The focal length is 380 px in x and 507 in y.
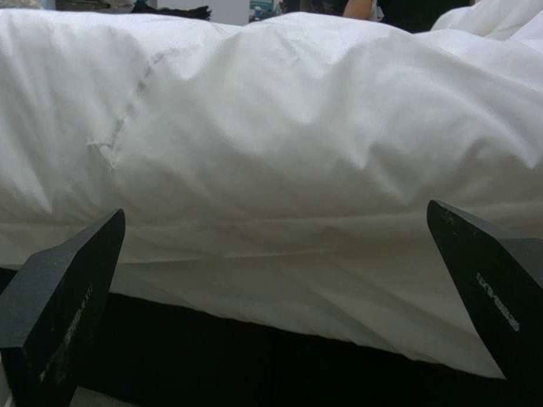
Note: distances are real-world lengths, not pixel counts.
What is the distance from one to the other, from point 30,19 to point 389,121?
1.098ft

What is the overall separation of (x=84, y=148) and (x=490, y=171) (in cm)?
32.5

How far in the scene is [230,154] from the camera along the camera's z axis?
304 mm

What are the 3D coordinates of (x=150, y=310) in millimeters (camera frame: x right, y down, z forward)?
(-141, 93, 437)

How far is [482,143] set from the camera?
0.927 feet

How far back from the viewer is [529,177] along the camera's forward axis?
279 millimetres

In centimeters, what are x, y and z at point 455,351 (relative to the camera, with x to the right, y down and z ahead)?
(17.5, 10.6, 37.7)

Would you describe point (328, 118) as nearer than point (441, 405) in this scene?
Yes

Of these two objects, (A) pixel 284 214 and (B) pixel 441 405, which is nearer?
(A) pixel 284 214

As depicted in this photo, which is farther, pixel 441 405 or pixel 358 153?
pixel 441 405

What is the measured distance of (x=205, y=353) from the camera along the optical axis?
0.445 metres

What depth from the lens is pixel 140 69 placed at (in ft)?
1.098

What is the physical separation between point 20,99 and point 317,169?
0.929ft

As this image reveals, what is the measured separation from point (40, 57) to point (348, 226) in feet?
1.016

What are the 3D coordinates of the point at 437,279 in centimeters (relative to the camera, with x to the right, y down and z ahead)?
(14.5, 5.0, 34.7)

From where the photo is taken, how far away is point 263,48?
32.4 cm

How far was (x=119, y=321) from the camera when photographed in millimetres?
449

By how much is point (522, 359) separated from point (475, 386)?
0.363 metres

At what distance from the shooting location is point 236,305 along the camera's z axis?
1.297 ft

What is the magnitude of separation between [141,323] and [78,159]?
17.7 cm

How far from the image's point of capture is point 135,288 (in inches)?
15.89
